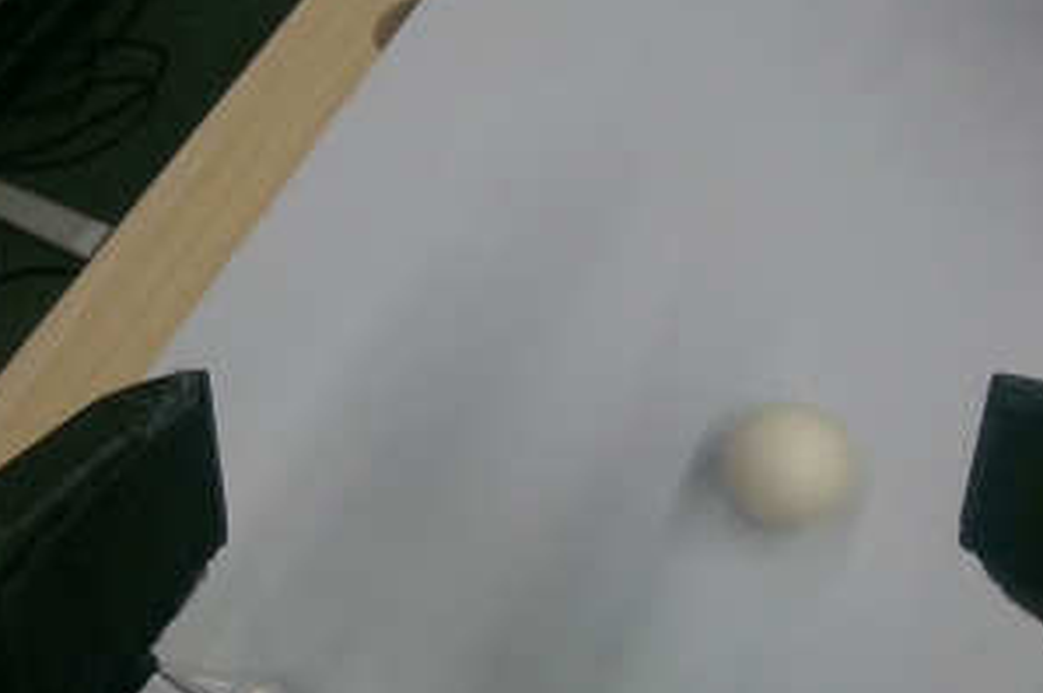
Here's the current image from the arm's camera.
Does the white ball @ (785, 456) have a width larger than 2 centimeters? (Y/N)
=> Y
